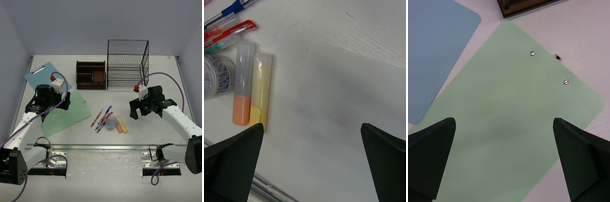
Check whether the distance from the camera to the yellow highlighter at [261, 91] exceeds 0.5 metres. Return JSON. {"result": false}
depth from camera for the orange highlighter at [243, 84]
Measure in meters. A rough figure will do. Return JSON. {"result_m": 0.23}
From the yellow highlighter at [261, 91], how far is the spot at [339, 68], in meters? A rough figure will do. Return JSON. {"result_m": 0.11}
